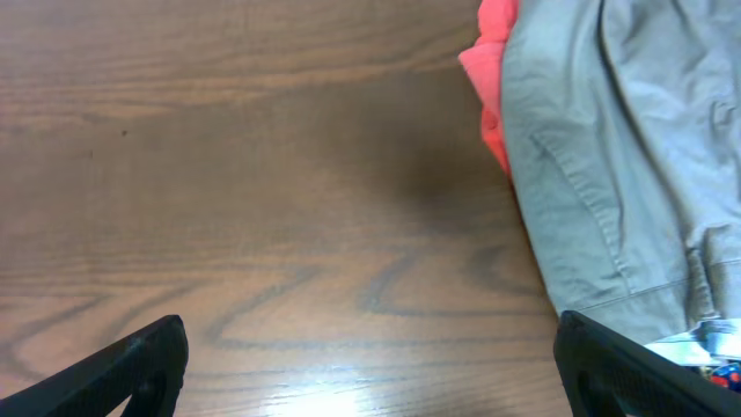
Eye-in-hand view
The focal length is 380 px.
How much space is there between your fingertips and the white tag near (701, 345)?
31.6 centimetres

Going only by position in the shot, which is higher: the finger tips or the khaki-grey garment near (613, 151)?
the khaki-grey garment near (613, 151)

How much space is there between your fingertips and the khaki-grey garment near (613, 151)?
30.2 centimetres

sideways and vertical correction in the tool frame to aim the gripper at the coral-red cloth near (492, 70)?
11.2 centimetres right and 4.3 centimetres up

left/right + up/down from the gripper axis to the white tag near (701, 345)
24.8 centimetres right and 13.8 centimetres down

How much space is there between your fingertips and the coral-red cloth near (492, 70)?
31.5 centimetres

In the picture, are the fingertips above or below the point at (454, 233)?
below

